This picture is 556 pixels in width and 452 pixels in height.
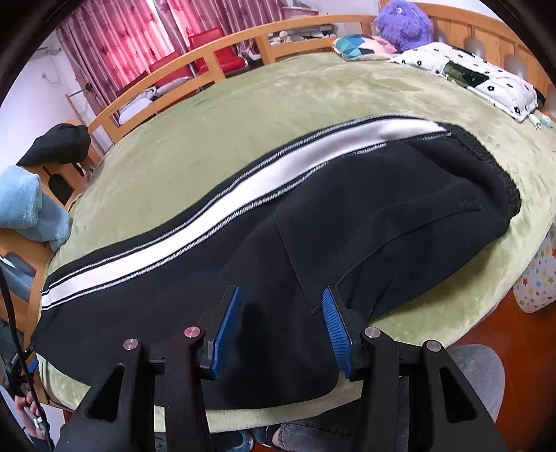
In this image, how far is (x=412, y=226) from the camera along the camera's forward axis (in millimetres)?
142

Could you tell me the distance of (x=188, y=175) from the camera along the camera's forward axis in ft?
1.28

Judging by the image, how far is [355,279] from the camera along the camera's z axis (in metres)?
0.14

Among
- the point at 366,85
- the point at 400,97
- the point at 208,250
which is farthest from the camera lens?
the point at 366,85

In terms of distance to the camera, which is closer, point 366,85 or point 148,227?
point 148,227

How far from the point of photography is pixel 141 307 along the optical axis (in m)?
0.20

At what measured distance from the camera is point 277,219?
190 millimetres

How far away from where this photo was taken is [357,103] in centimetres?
39.8

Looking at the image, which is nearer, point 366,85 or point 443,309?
point 443,309

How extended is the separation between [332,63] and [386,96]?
19.65 inches

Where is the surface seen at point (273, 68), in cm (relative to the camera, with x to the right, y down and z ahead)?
(-4.1, -78.1, 77.2)

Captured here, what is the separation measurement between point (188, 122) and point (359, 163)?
67.7cm

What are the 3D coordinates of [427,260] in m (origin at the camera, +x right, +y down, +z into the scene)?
(0.108, 0.017, 0.133)

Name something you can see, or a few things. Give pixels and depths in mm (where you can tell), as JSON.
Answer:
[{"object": "purple plush toy", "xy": [403, 24]}, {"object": "green bed cover", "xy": [243, 97], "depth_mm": 613}]

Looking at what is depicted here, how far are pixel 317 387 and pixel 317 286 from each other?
7.8 cm

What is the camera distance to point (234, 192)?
251 mm

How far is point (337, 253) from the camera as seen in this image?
0.16 metres
